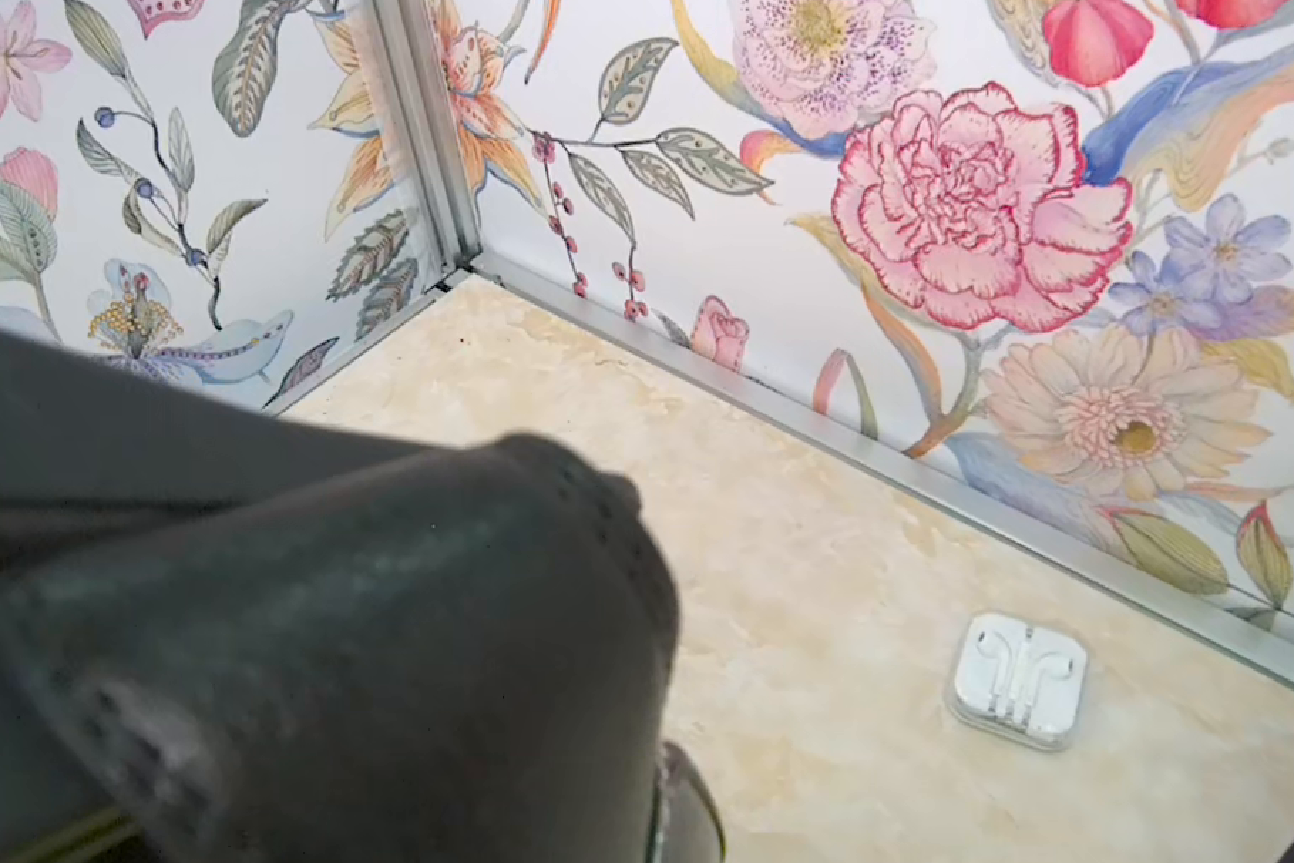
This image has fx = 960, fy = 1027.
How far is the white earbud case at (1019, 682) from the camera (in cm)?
48.8
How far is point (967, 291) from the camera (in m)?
0.51
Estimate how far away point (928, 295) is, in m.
0.53
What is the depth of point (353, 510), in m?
0.07
